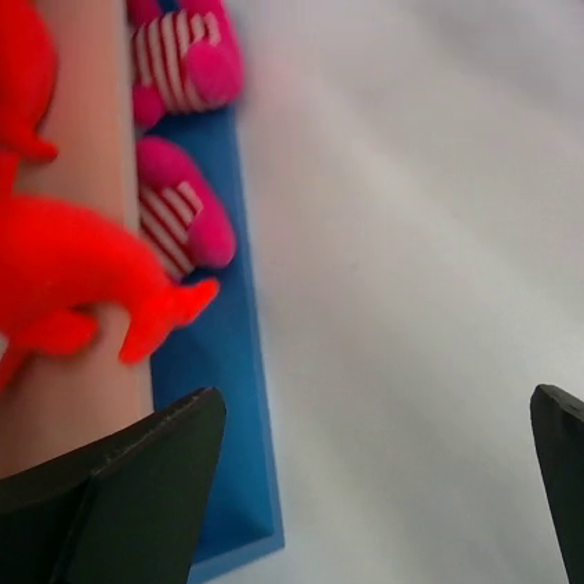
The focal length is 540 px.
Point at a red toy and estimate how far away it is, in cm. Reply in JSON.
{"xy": [13, 263], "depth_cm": 27.7}
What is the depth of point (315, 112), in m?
0.461
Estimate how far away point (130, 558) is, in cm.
9.5
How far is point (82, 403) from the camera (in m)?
0.320
